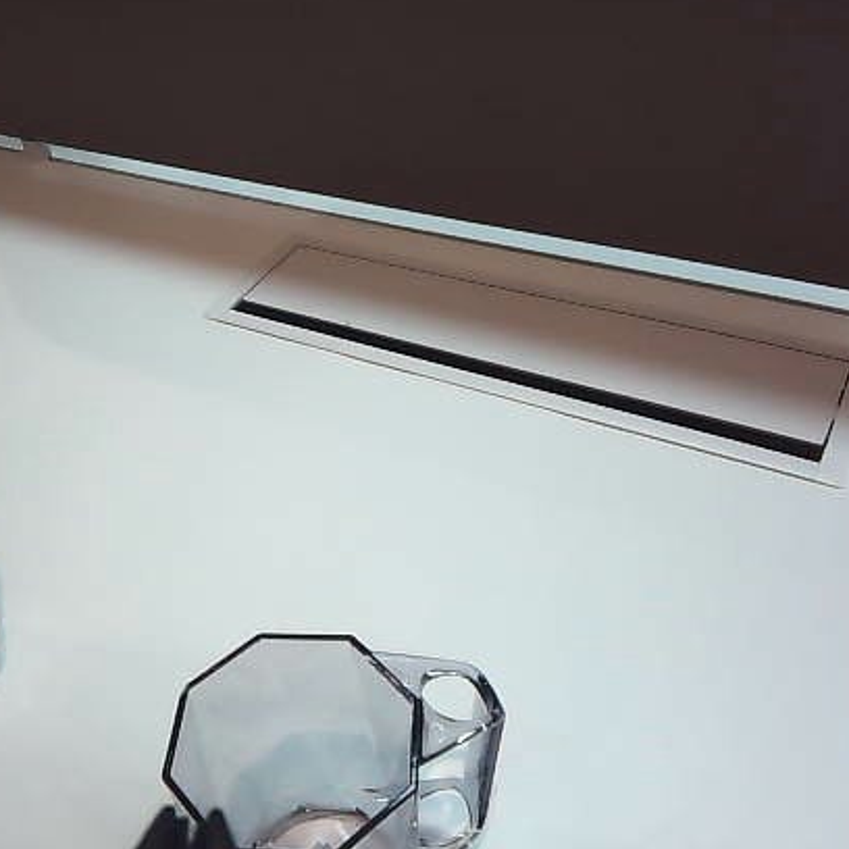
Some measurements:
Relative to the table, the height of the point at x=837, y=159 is ten centimetres.
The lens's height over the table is thirty-six centimetres.
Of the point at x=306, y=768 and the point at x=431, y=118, the point at x=431, y=118 is higher.
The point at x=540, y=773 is zero centimetres above the table.
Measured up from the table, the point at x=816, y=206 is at seven centimetres.
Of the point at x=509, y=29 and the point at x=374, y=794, the point at x=509, y=29 is higher.
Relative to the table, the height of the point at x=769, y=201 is seven centimetres.
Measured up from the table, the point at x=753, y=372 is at zero centimetres.
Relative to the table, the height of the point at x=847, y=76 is fifteen centimetres.
